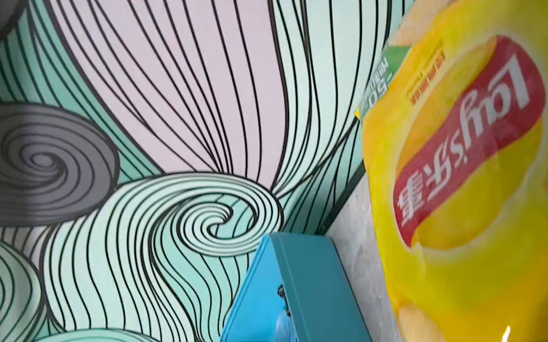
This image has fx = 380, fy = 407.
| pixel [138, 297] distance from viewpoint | 18.4 inches |
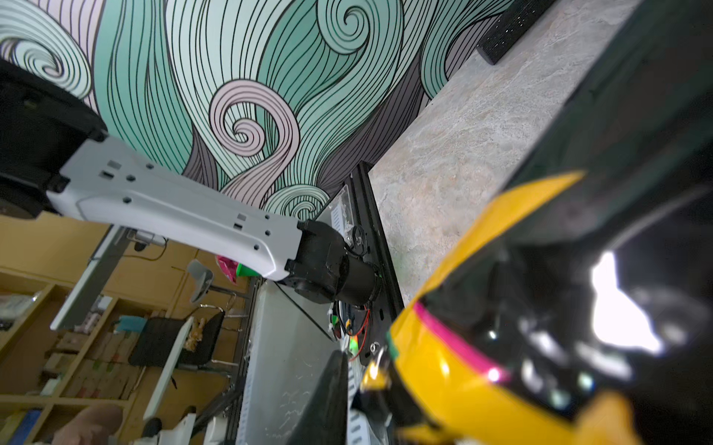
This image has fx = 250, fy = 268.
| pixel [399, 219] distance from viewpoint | 16.1 inches |
